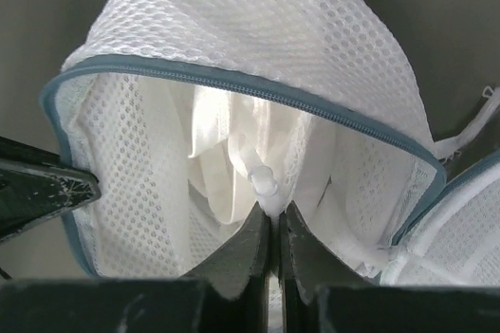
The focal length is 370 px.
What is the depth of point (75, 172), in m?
0.16
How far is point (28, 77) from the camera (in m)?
0.29
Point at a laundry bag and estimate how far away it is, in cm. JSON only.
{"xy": [234, 82], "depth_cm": 11.1}
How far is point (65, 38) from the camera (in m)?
0.27
